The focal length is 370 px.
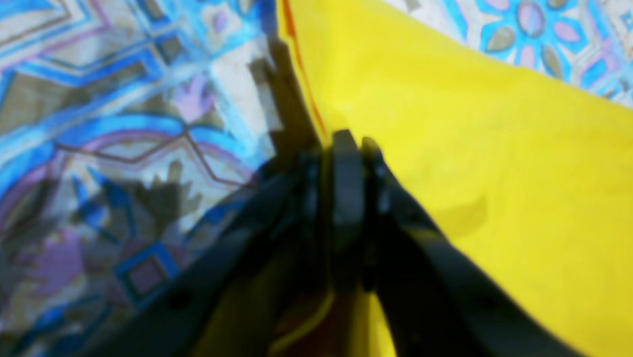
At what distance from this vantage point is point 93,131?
0.337 feet

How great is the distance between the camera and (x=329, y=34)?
11.9 centimetres

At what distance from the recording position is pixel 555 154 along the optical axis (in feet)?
0.460

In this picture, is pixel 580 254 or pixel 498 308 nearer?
pixel 498 308

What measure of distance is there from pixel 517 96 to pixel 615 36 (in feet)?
0.297

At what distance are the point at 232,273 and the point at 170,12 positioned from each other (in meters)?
0.082

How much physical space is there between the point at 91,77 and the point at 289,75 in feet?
0.179

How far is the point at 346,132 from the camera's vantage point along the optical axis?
111mm

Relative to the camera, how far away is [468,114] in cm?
13.1

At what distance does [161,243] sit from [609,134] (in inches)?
7.16

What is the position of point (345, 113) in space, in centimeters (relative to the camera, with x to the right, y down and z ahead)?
(1.0, -2.1, 11.9)

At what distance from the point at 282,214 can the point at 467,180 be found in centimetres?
7.3

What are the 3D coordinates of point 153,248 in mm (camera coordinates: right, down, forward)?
(-44, 19, 103)

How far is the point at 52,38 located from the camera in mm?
102

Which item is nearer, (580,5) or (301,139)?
(301,139)

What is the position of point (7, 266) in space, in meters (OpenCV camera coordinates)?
(-0.077, 0.022, 0.095)

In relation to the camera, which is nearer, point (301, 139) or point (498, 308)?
point (498, 308)

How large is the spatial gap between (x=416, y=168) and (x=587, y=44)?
124mm

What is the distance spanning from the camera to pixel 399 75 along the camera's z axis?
12.5 cm

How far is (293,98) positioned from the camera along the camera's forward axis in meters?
0.116

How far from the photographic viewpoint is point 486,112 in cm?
13.4

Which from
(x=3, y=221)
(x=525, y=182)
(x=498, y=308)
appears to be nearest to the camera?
(x=498, y=308)

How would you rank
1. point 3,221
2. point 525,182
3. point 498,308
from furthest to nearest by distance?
point 525,182
point 3,221
point 498,308
